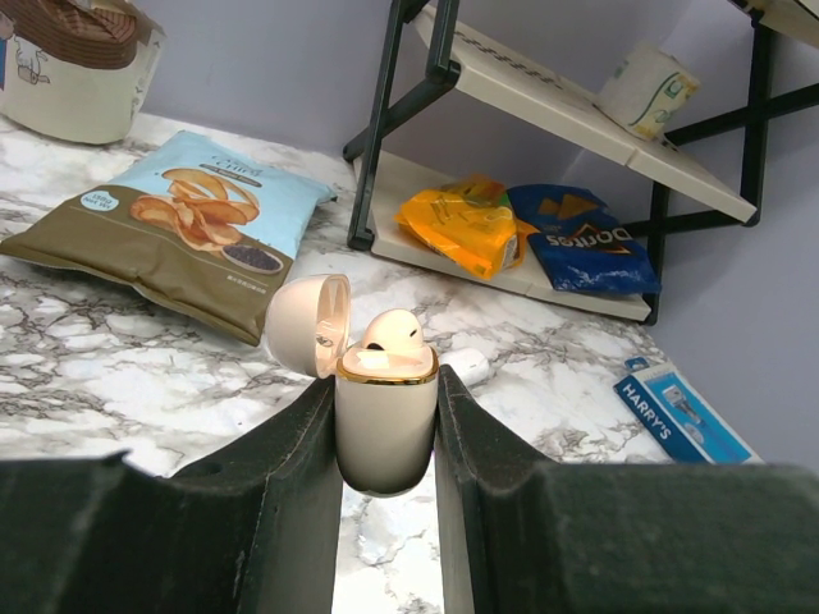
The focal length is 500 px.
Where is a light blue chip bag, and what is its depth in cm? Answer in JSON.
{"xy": [200, 227], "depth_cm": 43.9}
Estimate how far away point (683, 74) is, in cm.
63.2
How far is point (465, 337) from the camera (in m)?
0.568
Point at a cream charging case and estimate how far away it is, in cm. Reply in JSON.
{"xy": [385, 389], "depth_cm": 11.6}
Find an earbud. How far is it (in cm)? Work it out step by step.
Pixel: (393, 331)
Edges: (366, 330), (421, 330)
Size in the image = 421 - 366 = 55 px
Physical size ≈ 1.5 cm
Depth = focal length · physical size / size in the image = 500 · 1.5 / 55 = 13.6 cm
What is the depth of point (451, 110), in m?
0.752
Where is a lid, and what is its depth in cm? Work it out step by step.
Pixel: (309, 312)
Edges: (304, 374), (309, 277)
Size in the image = √((309 - 304)² + (374 - 277)²) = 97 px
Physical size ≈ 2.8 cm
Depth = focal length · physical size / size in the image = 500 · 2.8 / 97 = 14.4 cm
